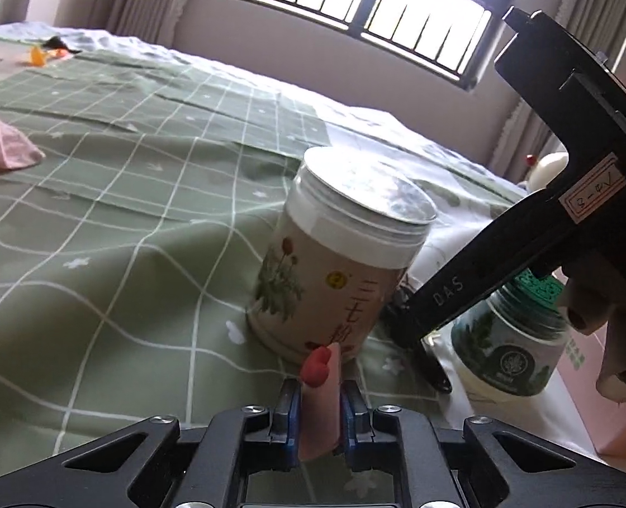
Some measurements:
Determine whether the spot at pixel (x=154, y=272) or the spot at pixel (x=172, y=113) is closer to the camera.
Answer: The spot at pixel (x=154, y=272).
Say the depth of the spot at pixel (x=557, y=323).
Answer: About 23.1 centimeters.
Work out how far the spot at pixel (x=174, y=37) is from the camera's viewpoint.
Answer: About 185.3 centimeters.
Order the spot at pixel (x=462, y=322) and the spot at pixel (x=491, y=144) by distance to the camera: which is closest?
Answer: The spot at pixel (x=462, y=322).
